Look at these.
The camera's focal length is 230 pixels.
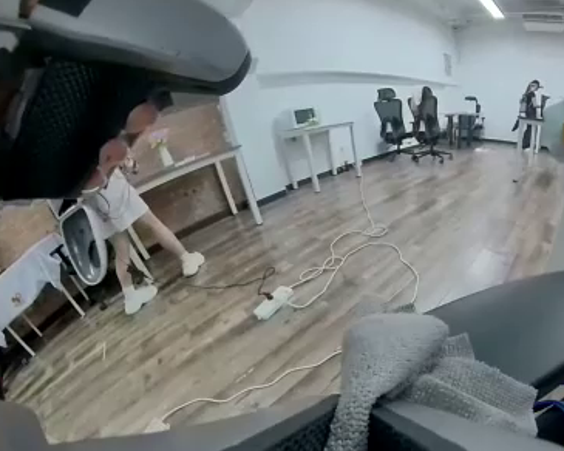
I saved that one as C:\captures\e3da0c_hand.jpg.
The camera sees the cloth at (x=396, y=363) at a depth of 0.08 meters.
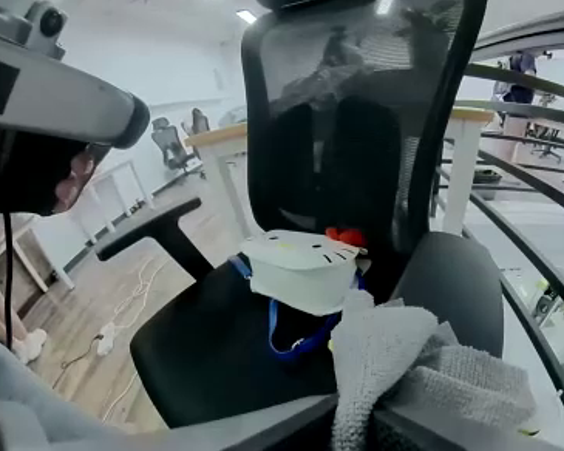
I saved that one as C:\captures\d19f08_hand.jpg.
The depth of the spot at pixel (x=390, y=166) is 0.35 meters.
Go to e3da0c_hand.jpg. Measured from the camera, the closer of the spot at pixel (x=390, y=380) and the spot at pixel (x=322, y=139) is the spot at pixel (x=390, y=380).
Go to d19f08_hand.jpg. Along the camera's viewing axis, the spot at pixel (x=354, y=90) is 0.38 meters out.
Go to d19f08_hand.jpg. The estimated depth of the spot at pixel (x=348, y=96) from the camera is 0.39 meters.
